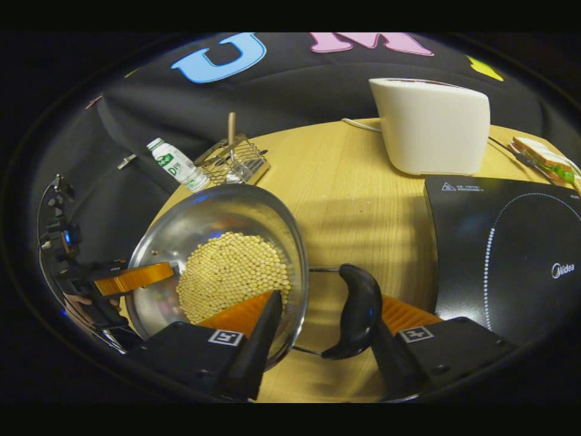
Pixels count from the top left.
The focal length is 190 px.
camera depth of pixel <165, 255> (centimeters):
21.8
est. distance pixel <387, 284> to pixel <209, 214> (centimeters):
22.2
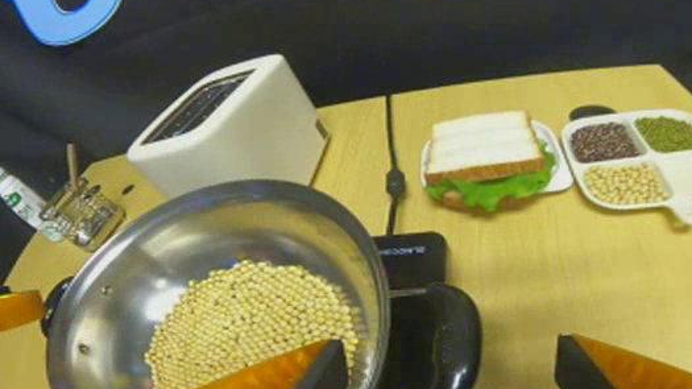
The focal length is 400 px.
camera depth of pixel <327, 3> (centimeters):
56.2
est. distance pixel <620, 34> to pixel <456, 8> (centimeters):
28.7
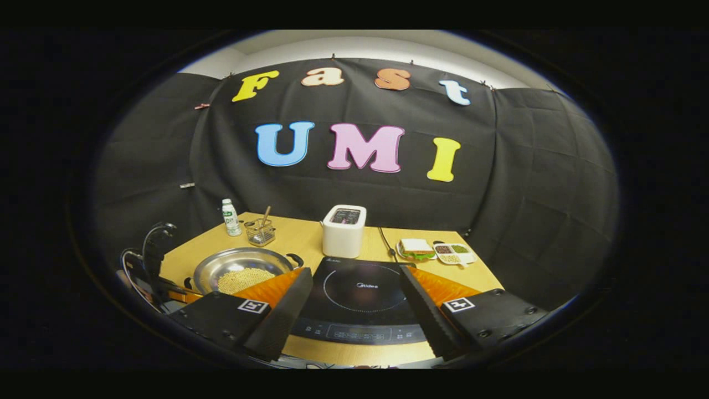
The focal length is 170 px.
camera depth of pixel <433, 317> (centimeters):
6.4
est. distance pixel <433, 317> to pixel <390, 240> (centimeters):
60.5
